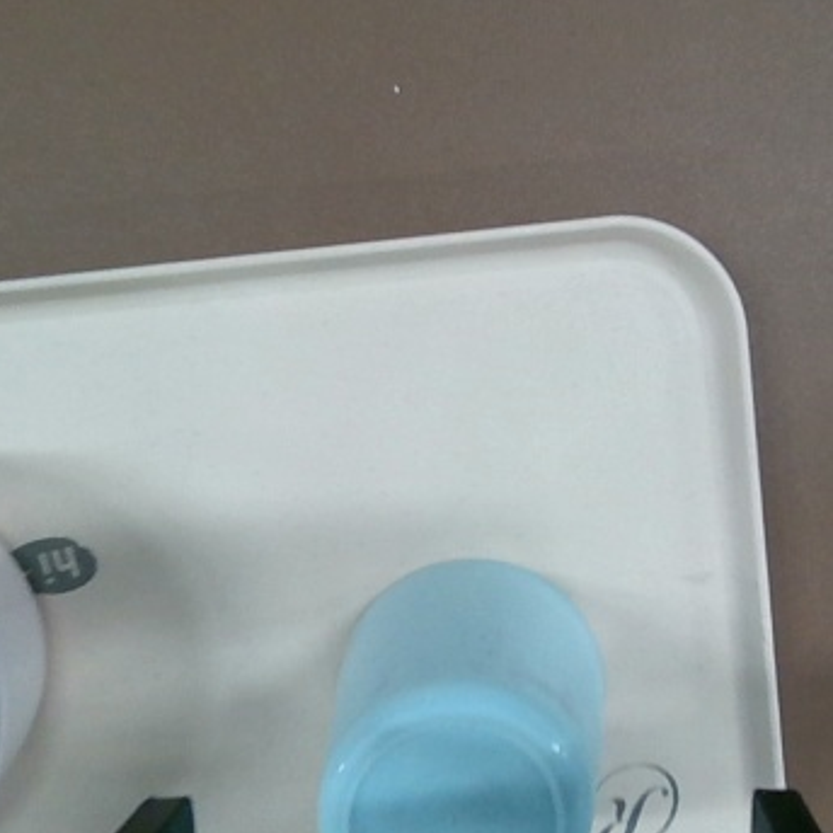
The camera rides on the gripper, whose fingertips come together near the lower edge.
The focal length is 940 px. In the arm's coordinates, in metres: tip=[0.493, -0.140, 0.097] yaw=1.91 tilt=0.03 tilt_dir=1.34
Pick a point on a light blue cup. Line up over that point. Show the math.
Light blue cup: pixel (458, 790)
Spot straight below the gripper: (482, 766)
Error right in the picture ≈ -0.005 m
Error up in the picture ≈ -0.005 m
Picture right, in the arm's axes = (cos(yaw), sin(yaw)) = (cos(1.91), sin(1.91)) = (-0.333, 0.943)
Picture up, in the arm's axes = (-sin(yaw), cos(yaw)) = (-0.943, -0.333)
Move = error right * picture right + error up * picture up = -0.005 * (-0.333, 0.943) + (-0.005) * (-0.943, -0.333) = (0.006, -0.003) m
Target = tip + move = (0.493, -0.140) + (0.006, -0.003) = (0.499, -0.143) m
Length of the move = sqrt(0.006^2 + (-0.003)^2) = 0.007 m
Lined up before the move (within 0.02 m)? 0.007 < 0.02, so yes
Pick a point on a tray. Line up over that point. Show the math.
Tray: pixel (216, 446)
Spot straight below the gripper: (482, 766)
Error right in the picture ≈ -0.075 m
Error up in the picture ≈ 0.056 m
Picture right, in the arm's axes = (cos(yaw), sin(yaw)) = (cos(1.91), sin(1.91)) = (-0.333, 0.943)
Picture up, in the arm's axes = (-sin(yaw), cos(yaw)) = (-0.943, -0.333)
Move = error right * picture right + error up * picture up = -0.075 * (-0.333, 0.943) + 0.056 * (-0.943, -0.333) = (-0.028, -0.089) m
Target = tip + move = (0.493, -0.140) + (-0.028, -0.089) = (0.465, -0.229) m
Length of the move = sqrt((-0.028)^2 + (-0.089)^2) = 0.093 m
Lined up before the move (within 0.02 m)? 0.093 >= 0.02, so no
